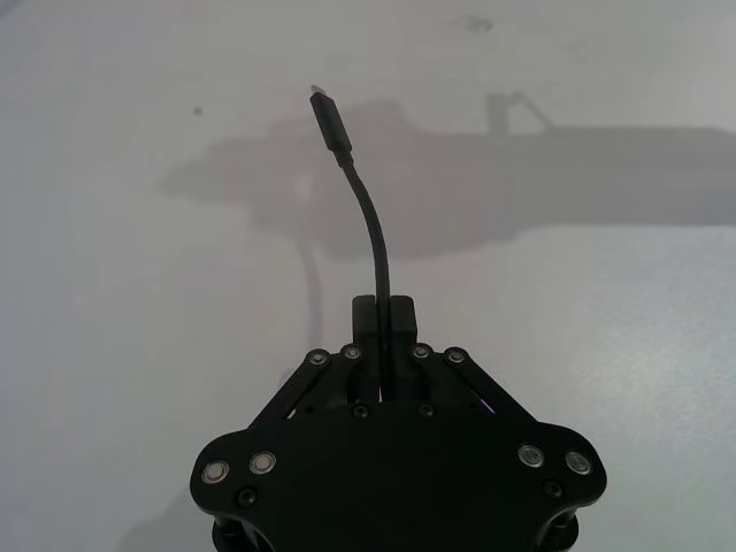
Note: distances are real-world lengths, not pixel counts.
As the crow flies, point (499, 488) to point (672, 373) is 15.3 cm.
Point (171, 109) sits 29.6 cm from the camera.
As the crow flies, point (255, 252) to point (171, 109) is 12.9 cm.
The camera is separated from point (472, 21) by 31.3 cm.
Compared with point (499, 488), point (672, 373) is farther from the lens by 10.7 cm.
The z-distance from the camera to point (255, 252) is 24.5 cm.
The distance separating point (315, 451) and point (265, 182) is roughly 19.3 cm.
The z-distance from the camera to point (265, 182) is 26.4 cm.
